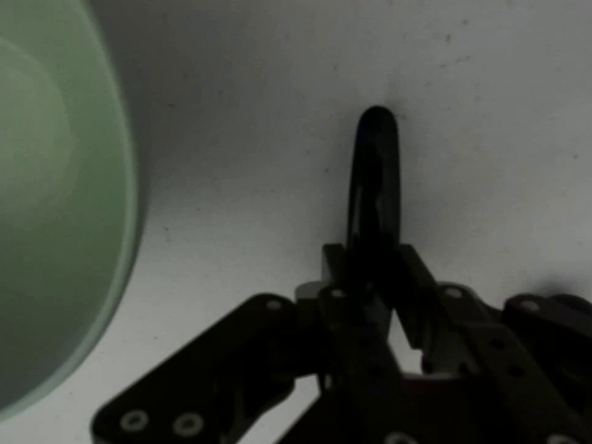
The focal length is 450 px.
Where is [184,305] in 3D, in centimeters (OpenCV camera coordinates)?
(-4.7, 3.5, 18.9)

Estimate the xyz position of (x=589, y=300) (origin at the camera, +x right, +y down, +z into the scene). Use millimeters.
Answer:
(128, 34, 199)

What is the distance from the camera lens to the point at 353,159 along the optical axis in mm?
163

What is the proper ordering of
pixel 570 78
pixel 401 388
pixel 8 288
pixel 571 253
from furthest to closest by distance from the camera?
pixel 571 253 → pixel 570 78 → pixel 8 288 → pixel 401 388

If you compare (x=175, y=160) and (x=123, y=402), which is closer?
(x=123, y=402)

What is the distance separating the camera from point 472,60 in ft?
0.546

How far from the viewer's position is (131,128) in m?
0.094

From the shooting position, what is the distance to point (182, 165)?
169 mm

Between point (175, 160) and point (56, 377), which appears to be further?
point (175, 160)

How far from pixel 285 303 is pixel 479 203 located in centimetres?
10.4

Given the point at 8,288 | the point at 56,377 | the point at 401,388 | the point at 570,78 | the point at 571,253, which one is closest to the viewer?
the point at 401,388

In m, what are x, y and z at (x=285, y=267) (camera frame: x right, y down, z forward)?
(-0.004, 0.019, 0.187)

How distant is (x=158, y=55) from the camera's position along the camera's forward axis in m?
0.157

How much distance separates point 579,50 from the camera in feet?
0.552

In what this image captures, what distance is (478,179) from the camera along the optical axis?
18.0cm

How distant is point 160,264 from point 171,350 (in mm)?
41

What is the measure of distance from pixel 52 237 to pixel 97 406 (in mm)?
92

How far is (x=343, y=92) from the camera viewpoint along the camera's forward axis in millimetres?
166

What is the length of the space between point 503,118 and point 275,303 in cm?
11.8

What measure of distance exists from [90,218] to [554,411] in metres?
0.139

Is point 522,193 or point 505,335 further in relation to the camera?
point 522,193

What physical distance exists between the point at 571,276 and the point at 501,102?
8.4 centimetres

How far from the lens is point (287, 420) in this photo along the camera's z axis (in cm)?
20.9
